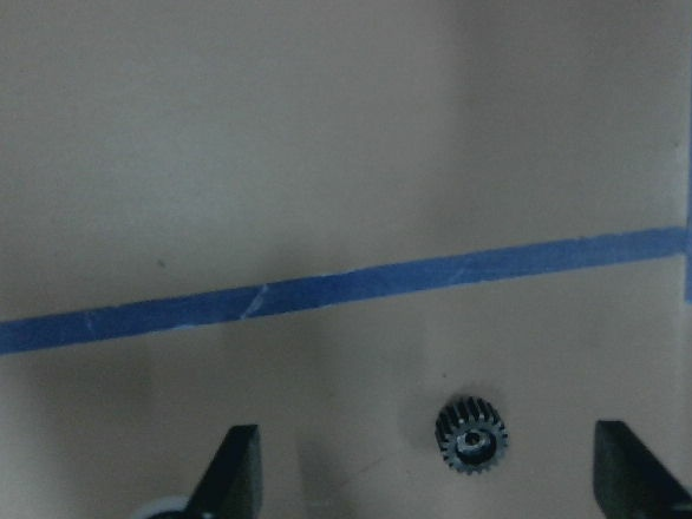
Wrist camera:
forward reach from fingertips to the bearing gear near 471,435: 0.02 m.
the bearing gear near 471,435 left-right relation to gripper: Right.
